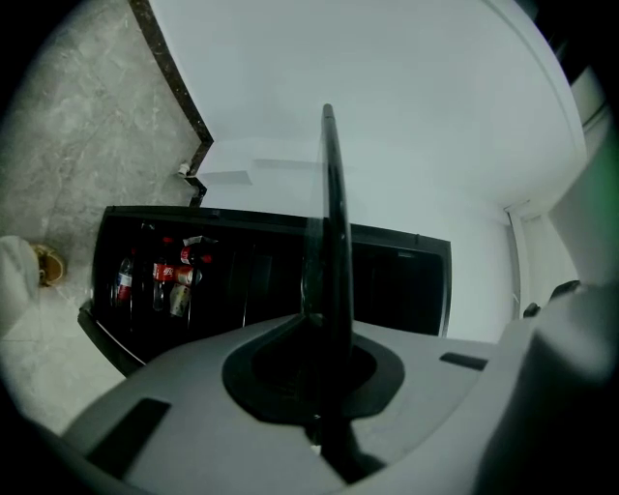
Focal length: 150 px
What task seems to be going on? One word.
Sorting
need distance point 368,208 to the spot at 276,224
No need to be exact. Don't use digits.
Fifty-four centimetres
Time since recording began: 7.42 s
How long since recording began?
7.42 seconds
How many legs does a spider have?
Eight legs
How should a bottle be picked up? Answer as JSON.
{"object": "bottle", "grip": "around the middle", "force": "gentle but firm", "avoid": "squeezing hard"}
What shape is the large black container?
Roughly rectangular, like a box
